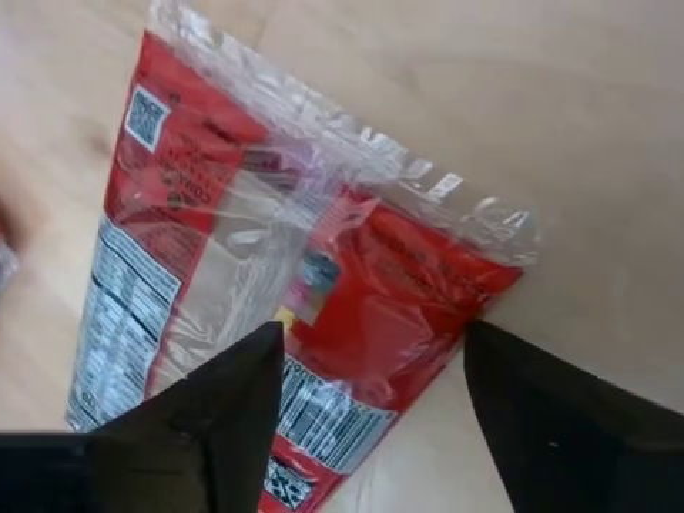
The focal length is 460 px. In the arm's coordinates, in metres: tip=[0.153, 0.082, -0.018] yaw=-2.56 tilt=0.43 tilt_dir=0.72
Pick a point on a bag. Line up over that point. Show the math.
Bag: at (284, 271)
Where the gripper would land: (372, 338)
Gap right in the image ≈ -0.015 m
Gap up in the image ≈ 0.021 m
Image right, in the arm's axes = (cos(yaw), sin(yaw)) = (cos(-2.56), sin(-2.56)) = (-0.836, -0.549)
Image up, in the arm's axes = (-sin(yaw), cos(yaw)) = (0.549, -0.836)
Move = gap right × image right + gap up × image up = -0.015 × (-0.836, -0.549) + 0.021 × (0.549, -0.836) = (0.024, -0.009) m
Goal = tip + move = (0.153, 0.082) + (0.024, -0.009) = (0.177, 0.073) m
Length of the move = √(0.024² + (-0.009)²) = 0.026 m
Already lined up (within 0.02 m)? 0.026 ≥ 0.02, so no
